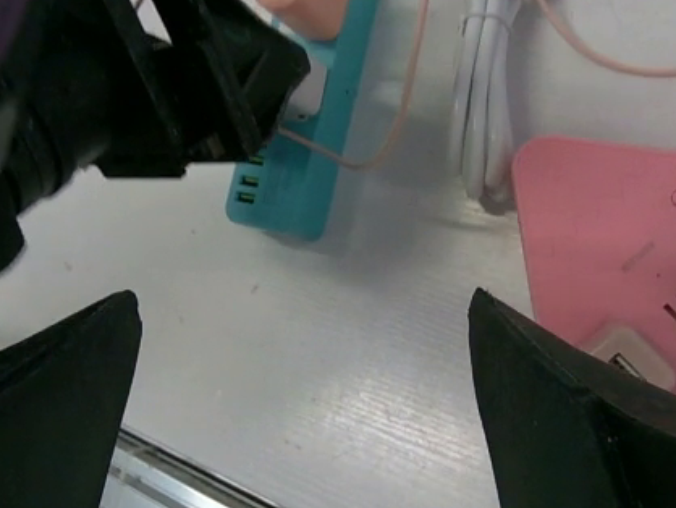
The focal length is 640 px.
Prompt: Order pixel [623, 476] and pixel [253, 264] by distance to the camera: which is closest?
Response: Pixel [623, 476].

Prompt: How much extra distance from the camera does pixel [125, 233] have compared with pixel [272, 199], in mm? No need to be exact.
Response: 91mm.

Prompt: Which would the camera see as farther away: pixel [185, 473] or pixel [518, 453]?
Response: Pixel [185, 473].

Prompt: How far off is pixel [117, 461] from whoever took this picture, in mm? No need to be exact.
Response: 408mm.

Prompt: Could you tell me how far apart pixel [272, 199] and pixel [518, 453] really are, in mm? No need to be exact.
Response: 248mm.

